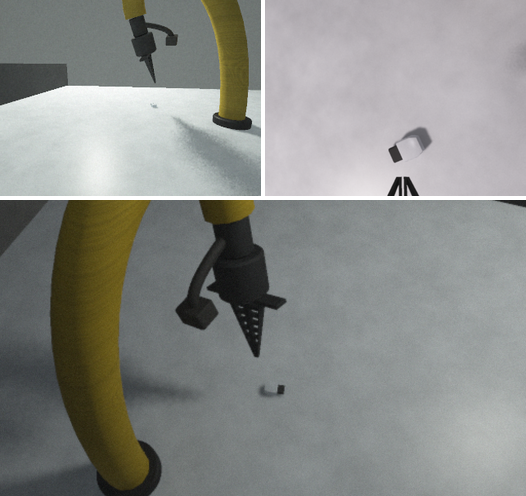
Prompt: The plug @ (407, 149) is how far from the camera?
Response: It's about 21.1 cm away.

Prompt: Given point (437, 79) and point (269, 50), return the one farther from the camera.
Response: Looks like point (269, 50).

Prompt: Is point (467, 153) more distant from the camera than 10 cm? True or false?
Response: true

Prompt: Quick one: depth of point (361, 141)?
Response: Estimated at 24.2 cm.

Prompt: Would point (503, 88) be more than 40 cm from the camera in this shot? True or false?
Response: false

